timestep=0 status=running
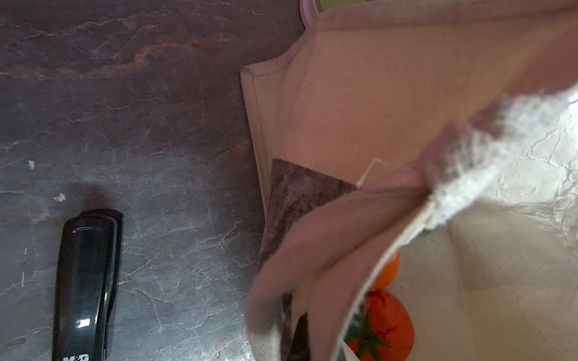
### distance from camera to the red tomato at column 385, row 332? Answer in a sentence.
From the viewpoint of this photo, the red tomato at column 385, row 332 is 0.243 metres away.

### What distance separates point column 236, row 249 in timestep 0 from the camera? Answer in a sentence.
In camera coordinates, point column 236, row 249 in timestep 0 has a depth of 0.271 metres.

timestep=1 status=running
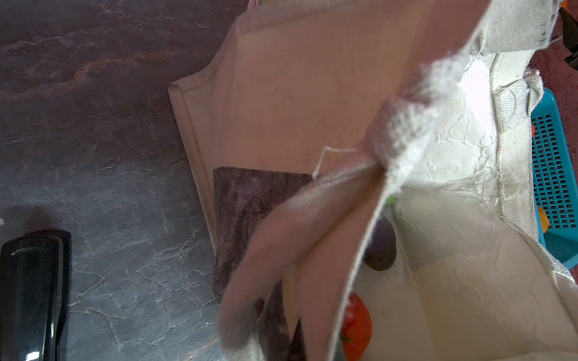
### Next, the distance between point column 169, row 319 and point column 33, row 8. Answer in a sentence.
Point column 169, row 319 and point column 33, row 8 are 0.278 metres apart.

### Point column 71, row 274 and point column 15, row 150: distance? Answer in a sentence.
A straight line from point column 71, row 274 to point column 15, row 150 would be 0.100 metres long.

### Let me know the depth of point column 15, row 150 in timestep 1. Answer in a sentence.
Point column 15, row 150 in timestep 1 appears at a camera distance of 0.231 metres.

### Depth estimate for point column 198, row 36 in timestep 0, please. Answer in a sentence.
The camera sees point column 198, row 36 in timestep 0 at a depth of 0.275 metres.

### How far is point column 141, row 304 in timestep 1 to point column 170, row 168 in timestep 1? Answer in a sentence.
The estimated distance from point column 170, row 168 in timestep 1 to point column 141, row 304 in timestep 1 is 0.116 metres.

